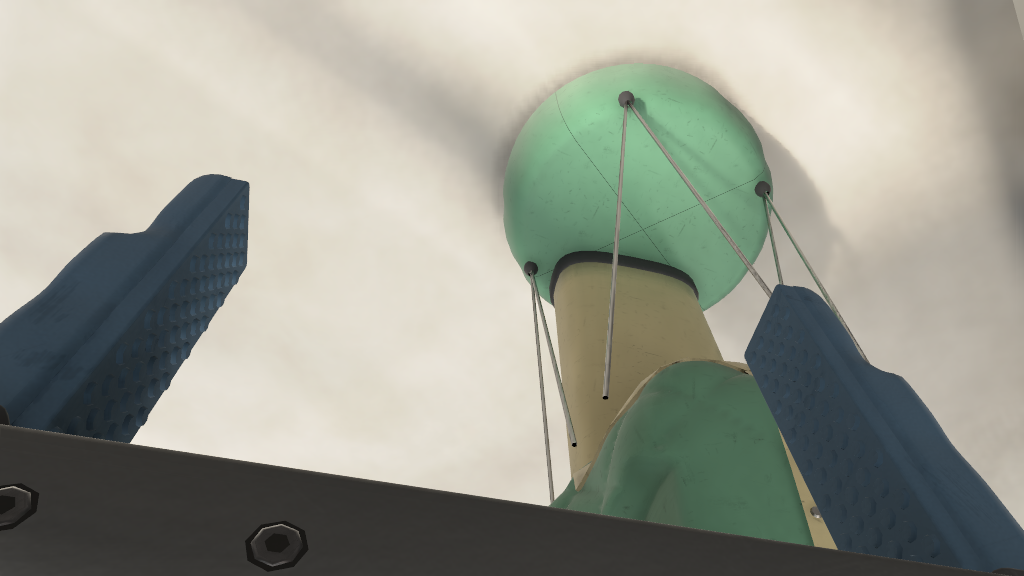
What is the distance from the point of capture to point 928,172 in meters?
1.533

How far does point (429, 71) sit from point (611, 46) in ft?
1.192

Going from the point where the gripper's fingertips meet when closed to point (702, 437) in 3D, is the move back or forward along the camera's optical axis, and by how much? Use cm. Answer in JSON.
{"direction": "forward", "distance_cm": 45.3}

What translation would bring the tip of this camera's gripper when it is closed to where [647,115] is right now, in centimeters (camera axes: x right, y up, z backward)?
(23.7, 29.9, -109.6)

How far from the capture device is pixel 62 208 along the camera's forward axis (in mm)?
1575

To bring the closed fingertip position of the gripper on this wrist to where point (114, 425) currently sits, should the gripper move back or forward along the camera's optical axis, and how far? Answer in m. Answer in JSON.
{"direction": "back", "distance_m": 0.056}

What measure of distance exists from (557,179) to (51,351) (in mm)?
1246

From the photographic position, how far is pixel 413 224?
5.232 feet

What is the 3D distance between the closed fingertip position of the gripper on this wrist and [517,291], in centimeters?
152.9

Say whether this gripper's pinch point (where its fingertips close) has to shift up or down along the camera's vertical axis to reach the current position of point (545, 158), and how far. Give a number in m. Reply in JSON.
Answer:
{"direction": "up", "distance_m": 0.232}

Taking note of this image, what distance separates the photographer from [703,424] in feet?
2.023

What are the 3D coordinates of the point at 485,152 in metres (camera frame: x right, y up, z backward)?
(-0.056, 0.287, -1.510)

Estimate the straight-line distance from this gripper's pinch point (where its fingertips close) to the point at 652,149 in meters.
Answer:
1.180

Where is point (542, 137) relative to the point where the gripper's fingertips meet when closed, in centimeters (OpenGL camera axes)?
(5.5, 27.3, -115.7)

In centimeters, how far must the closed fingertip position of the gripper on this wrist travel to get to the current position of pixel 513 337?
160.0

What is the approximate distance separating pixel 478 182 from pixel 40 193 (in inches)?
37.66

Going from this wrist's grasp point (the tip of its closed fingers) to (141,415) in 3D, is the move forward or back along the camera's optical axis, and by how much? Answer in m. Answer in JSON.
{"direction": "back", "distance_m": 0.048}

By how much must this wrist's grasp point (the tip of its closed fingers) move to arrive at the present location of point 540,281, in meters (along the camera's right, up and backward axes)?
(0.056, 0.010, -1.266)

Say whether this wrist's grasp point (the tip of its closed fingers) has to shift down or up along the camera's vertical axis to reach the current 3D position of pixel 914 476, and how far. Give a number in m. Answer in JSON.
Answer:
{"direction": "down", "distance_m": 0.031}

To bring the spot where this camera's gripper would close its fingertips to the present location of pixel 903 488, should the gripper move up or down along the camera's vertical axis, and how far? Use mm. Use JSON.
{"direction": "down", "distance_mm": 32}
